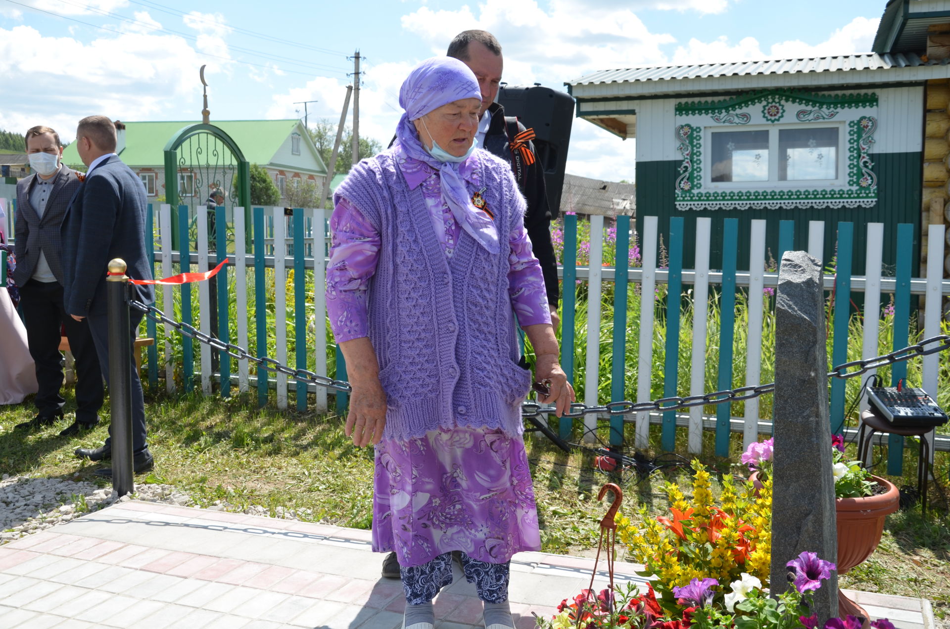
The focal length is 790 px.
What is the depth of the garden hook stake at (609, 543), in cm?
215.2
